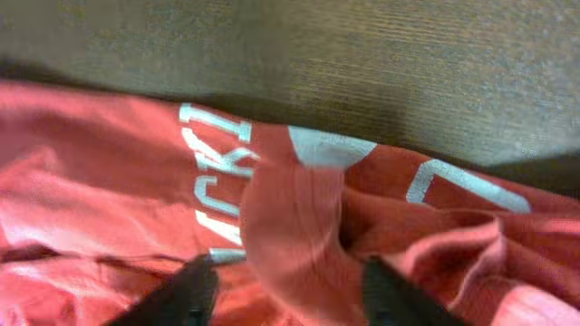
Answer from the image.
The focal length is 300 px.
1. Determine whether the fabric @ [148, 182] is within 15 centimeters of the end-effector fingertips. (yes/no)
Yes
